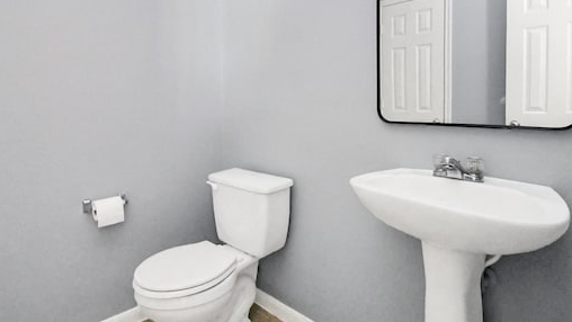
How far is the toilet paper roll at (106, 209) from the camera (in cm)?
160.7
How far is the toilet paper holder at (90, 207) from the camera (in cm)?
160.6
